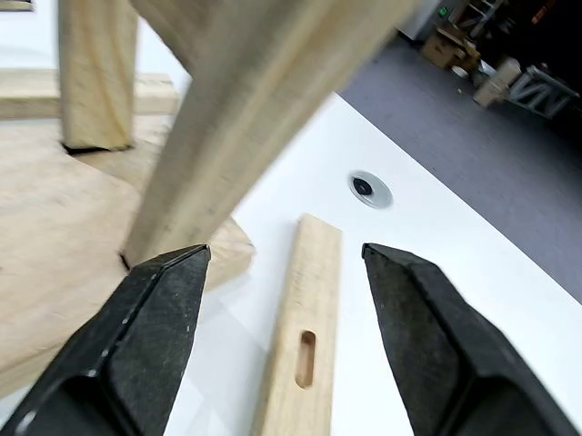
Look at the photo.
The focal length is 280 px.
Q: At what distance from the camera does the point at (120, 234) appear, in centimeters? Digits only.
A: 15.0
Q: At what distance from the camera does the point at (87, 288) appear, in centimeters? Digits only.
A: 13.0
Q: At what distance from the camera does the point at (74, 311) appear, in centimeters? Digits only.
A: 12.3
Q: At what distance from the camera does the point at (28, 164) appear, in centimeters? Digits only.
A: 15.3
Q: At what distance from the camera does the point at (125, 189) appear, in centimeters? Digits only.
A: 16.8
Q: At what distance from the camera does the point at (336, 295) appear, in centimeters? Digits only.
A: 19.1
